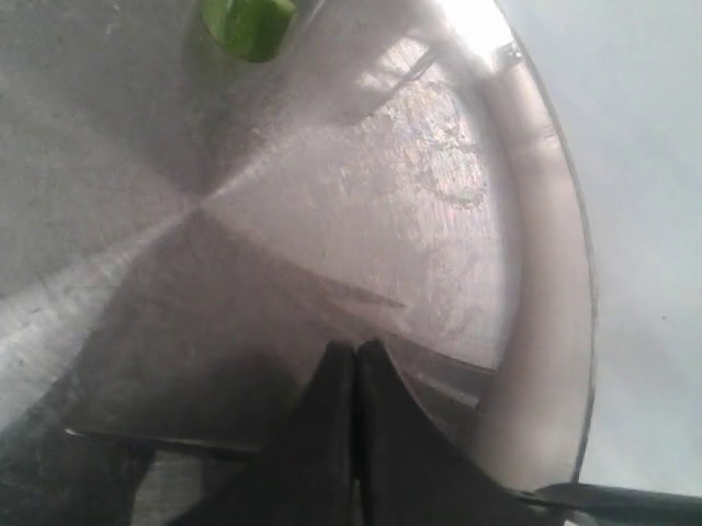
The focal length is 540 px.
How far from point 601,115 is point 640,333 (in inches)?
3.78

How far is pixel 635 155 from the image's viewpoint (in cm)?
24.6

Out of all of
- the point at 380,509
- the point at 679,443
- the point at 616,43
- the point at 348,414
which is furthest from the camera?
the point at 616,43

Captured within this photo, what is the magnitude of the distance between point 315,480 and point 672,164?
258 millimetres

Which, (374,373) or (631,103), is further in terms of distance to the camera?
(631,103)

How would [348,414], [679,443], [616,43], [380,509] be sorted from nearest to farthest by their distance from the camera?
[380,509] → [348,414] → [679,443] → [616,43]

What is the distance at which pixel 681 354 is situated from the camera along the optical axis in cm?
22.3

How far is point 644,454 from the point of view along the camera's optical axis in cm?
19.4

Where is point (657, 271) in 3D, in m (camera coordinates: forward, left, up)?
(0.230, -0.130, -0.014)

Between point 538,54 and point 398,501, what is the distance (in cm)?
21.1

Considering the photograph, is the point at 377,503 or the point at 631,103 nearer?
the point at 377,503

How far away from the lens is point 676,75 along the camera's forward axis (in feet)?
0.947

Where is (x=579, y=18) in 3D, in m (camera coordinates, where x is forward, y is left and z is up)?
(0.254, -0.107, 0.103)

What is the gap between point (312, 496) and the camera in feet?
0.211

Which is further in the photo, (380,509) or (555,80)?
(555,80)

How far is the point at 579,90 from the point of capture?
238mm

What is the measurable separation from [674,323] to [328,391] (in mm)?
192

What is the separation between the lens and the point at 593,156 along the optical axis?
0.753 feet

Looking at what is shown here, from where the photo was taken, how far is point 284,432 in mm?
81

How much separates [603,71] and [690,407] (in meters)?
0.150

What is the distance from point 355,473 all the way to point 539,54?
0.195m

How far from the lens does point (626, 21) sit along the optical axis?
277 mm

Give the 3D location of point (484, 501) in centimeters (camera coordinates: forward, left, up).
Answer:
(6.3, -1.6, -3.0)
